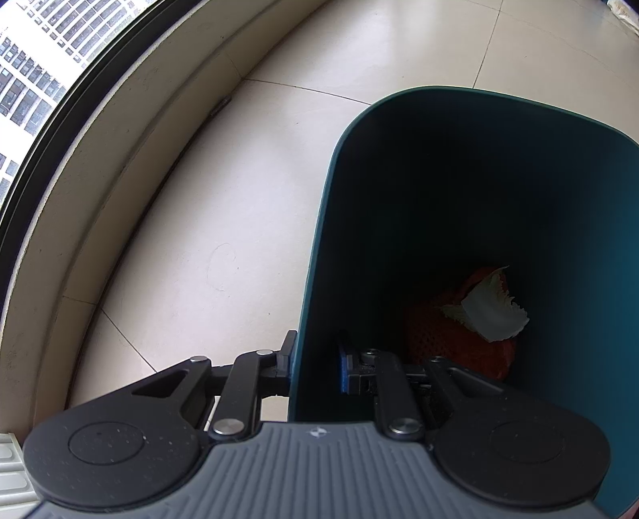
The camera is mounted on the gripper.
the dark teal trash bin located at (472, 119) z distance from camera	13 centimetres
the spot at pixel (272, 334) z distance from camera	41 centimetres
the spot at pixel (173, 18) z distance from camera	38 centimetres
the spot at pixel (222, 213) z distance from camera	48 centimetres
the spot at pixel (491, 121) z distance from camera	13 centimetres
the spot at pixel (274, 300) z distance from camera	43 centimetres
